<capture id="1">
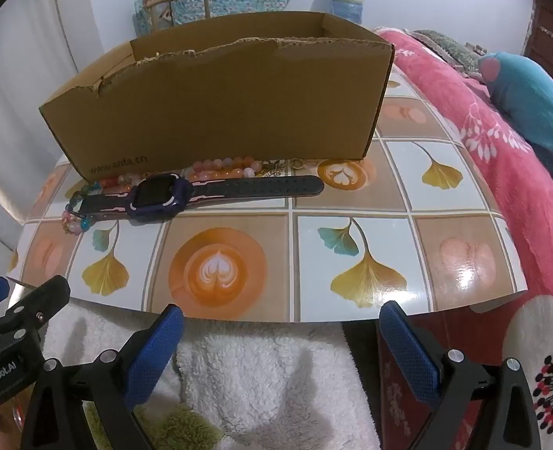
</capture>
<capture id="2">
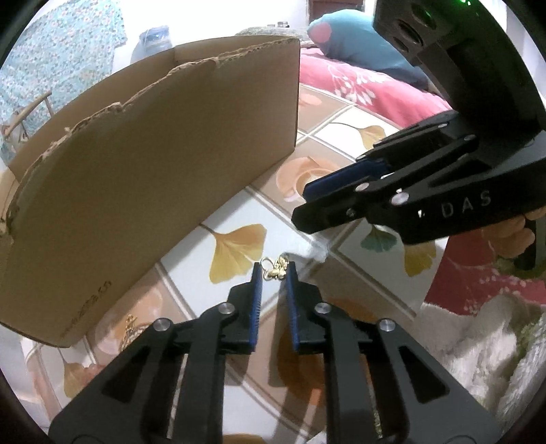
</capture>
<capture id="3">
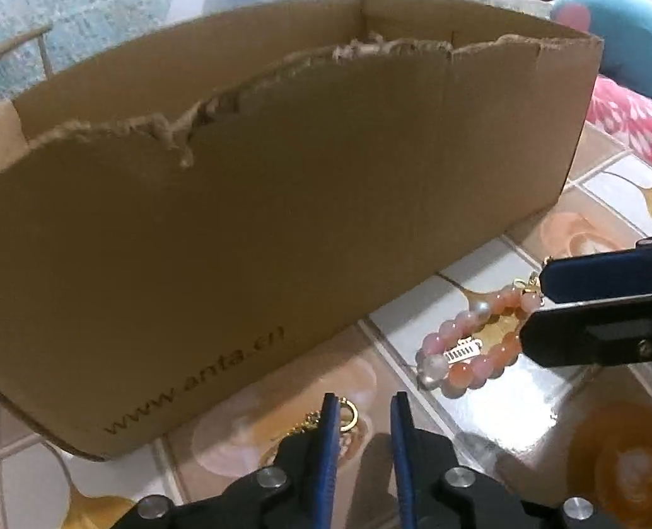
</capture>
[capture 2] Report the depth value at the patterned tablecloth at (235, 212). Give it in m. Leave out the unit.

0.158

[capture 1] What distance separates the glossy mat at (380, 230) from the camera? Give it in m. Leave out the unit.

0.171

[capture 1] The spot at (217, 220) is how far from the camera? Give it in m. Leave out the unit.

0.177

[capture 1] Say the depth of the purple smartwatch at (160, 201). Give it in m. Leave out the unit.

0.171

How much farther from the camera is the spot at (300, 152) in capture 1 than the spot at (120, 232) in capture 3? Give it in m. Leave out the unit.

0.124

